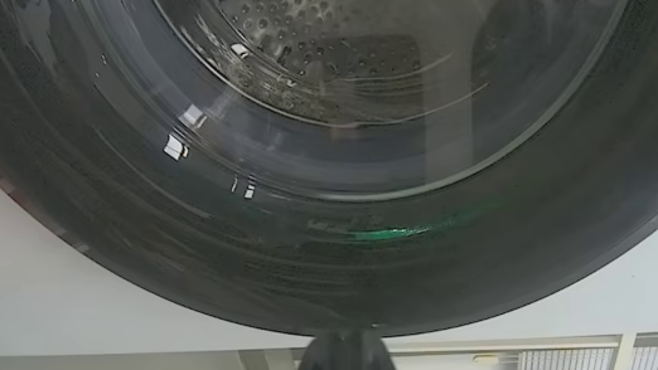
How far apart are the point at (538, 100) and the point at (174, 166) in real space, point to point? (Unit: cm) 23.9 cm.
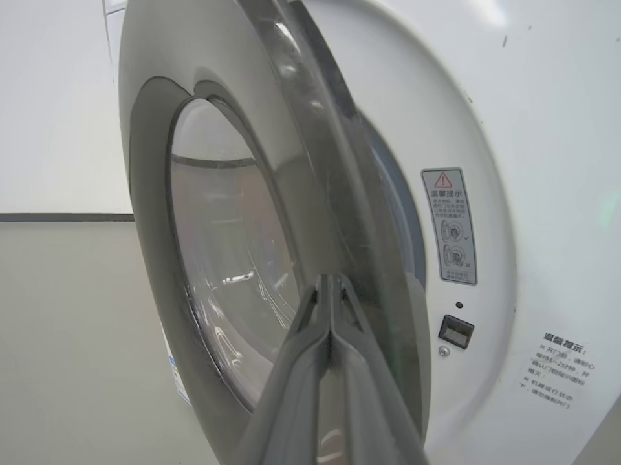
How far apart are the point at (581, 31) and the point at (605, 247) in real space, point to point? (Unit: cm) 10.8 cm.
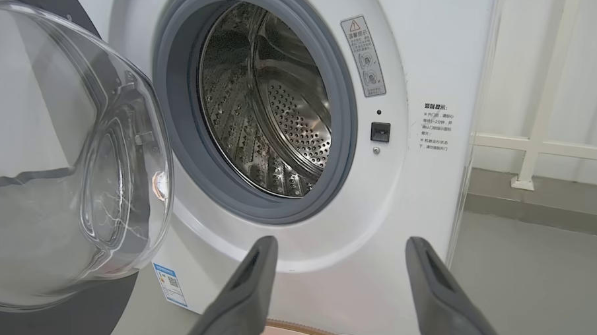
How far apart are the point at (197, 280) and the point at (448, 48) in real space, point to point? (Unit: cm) 61.3 cm.
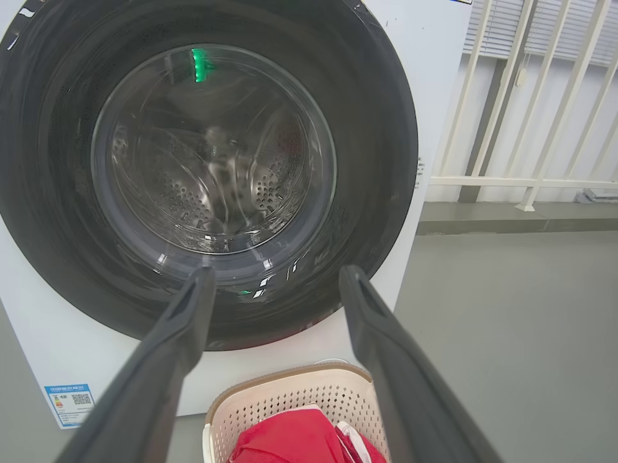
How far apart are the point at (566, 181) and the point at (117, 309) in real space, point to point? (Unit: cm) 187.6 cm.
